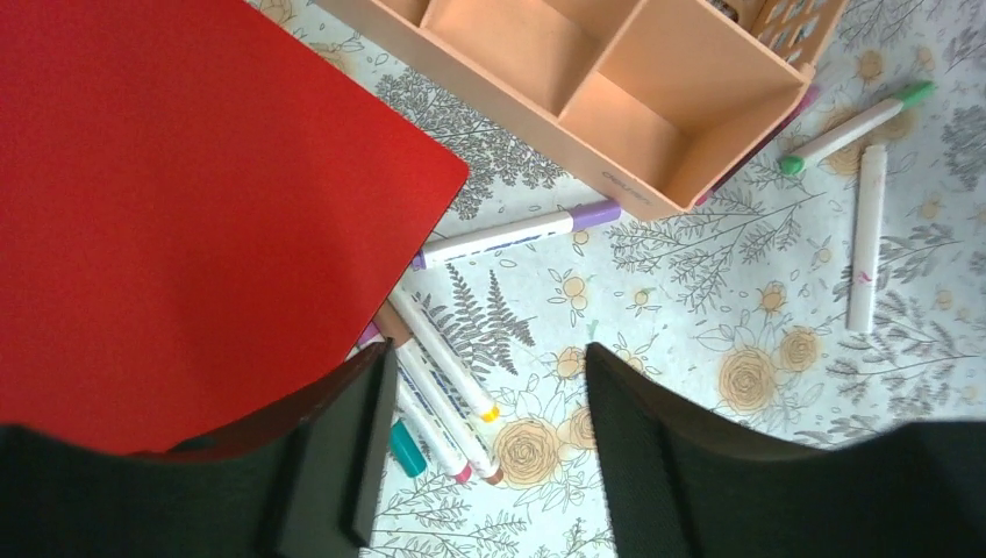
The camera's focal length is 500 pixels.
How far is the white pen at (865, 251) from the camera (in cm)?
32.5
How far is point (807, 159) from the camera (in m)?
0.311
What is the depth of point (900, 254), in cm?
33.4
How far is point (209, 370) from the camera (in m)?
0.228
